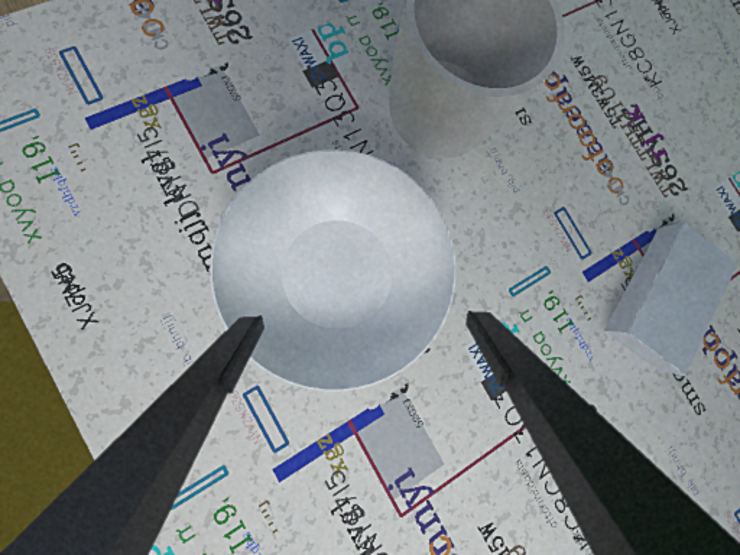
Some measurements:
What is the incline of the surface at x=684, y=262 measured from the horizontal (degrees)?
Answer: about 0 degrees
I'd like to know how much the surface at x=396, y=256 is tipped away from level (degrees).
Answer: about 34 degrees
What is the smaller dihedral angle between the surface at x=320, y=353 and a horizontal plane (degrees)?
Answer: about 42 degrees
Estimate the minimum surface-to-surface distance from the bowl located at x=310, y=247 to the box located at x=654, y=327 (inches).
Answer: about 5.6in
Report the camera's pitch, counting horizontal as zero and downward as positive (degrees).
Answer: about 81 degrees
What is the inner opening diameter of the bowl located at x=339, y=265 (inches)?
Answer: about 5.5in
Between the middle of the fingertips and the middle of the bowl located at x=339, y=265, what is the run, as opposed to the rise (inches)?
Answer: about 1.3in
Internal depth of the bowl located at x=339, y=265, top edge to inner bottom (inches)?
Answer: about 1.5in
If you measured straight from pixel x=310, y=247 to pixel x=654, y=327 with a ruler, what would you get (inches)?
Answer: about 10.1in
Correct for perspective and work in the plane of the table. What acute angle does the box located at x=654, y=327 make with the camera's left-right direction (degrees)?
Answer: about 55 degrees
